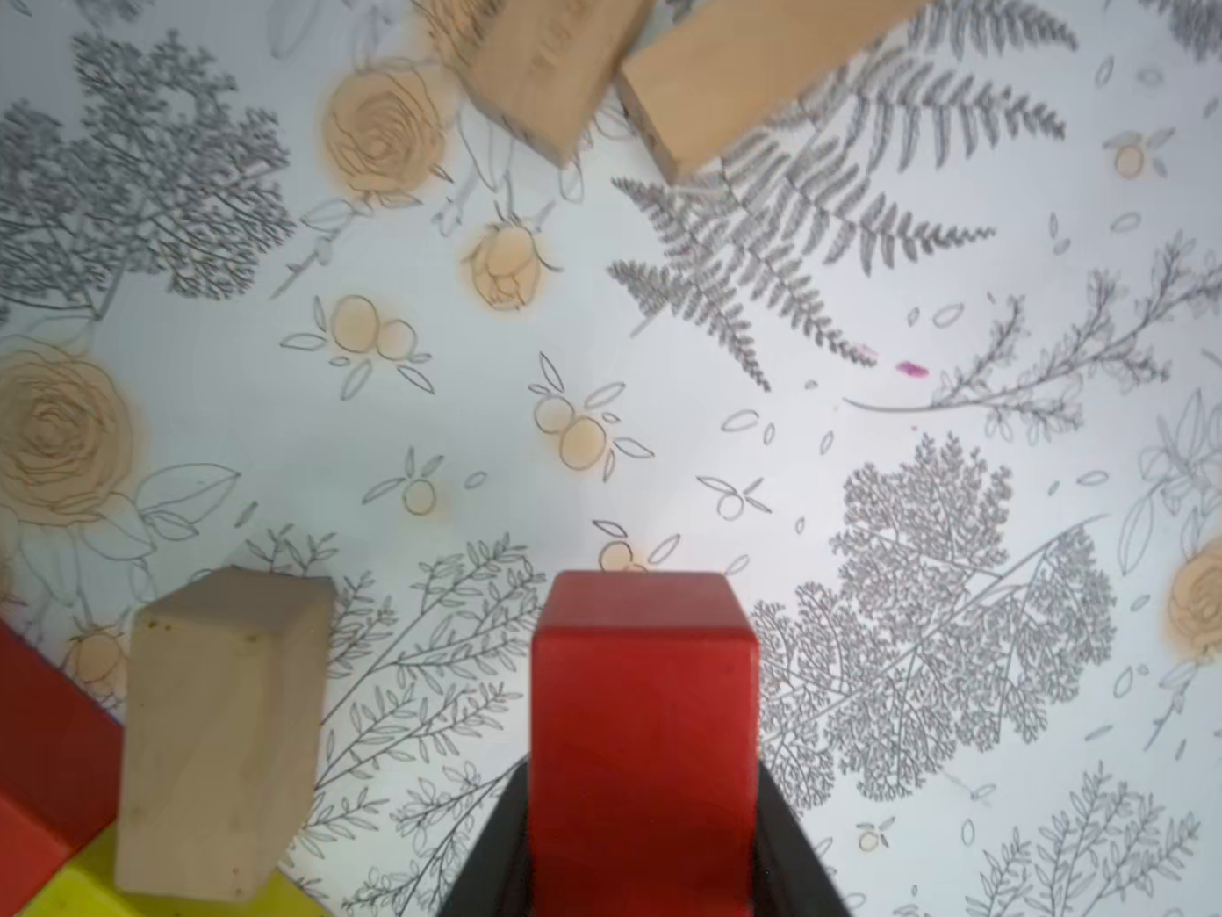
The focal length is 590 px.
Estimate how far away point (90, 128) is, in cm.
13.5
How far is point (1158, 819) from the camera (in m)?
0.174
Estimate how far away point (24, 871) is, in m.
0.125
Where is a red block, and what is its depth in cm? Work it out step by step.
Position in the image: (642, 706)
Opposite edges: (529, 777), (757, 777)
Span in the image = 757 - 529 = 228 px
Real span ≈ 3.0 cm
Distance = focal length * real span / span in the image = 590 * 3.0 / 228 = 7.8 cm
